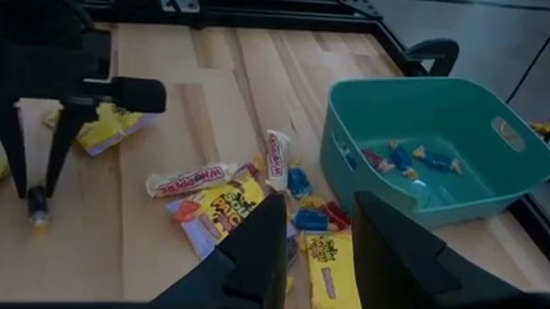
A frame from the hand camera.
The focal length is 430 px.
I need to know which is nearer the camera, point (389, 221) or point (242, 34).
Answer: point (389, 221)
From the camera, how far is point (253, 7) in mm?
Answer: 634 millimeters
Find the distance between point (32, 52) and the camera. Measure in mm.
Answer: 283 millimeters
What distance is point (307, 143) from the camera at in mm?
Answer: 463 millimeters
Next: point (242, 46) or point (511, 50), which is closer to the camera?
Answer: point (242, 46)
